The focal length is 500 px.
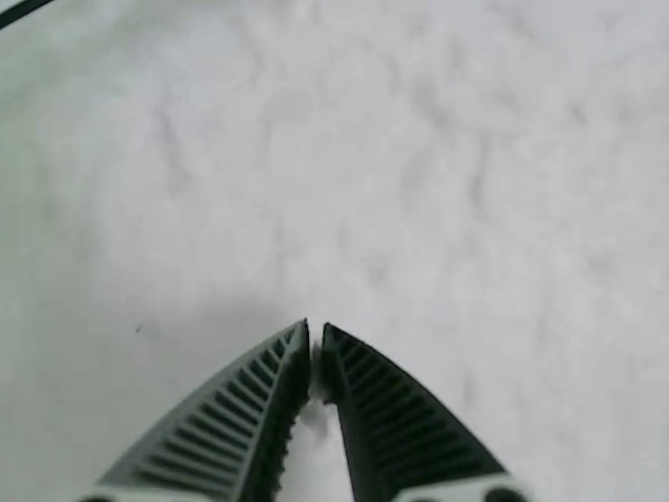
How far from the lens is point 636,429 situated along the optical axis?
5.21 inches

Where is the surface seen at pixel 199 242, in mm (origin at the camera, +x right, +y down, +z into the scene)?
(-39, -2, 145)

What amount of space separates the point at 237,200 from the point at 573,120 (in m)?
0.10

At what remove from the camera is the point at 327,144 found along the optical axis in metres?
0.15

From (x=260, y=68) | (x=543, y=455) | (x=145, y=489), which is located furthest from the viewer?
(x=260, y=68)

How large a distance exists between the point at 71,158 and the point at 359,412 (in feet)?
0.38

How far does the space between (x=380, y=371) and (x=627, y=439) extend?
77 mm

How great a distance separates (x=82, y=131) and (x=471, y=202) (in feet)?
0.38

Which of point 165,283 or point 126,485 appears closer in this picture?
point 126,485

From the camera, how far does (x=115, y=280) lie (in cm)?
14.3

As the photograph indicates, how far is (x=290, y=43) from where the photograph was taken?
15.4 centimetres

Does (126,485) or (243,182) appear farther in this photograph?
(243,182)

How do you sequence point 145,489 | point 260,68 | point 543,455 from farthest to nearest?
point 260,68, point 543,455, point 145,489

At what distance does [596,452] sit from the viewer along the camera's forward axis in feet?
0.43

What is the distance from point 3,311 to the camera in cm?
14.3

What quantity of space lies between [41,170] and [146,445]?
0.10 metres

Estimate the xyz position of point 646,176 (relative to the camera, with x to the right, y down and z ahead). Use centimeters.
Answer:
(9.0, -2.2, 14.4)

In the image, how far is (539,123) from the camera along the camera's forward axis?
148mm

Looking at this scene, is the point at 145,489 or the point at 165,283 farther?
the point at 165,283

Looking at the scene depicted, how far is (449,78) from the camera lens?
151 millimetres

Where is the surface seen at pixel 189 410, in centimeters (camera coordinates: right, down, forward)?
(-2.7, 2.9, 9.3)

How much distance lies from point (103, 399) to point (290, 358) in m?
0.06

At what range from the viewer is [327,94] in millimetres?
151
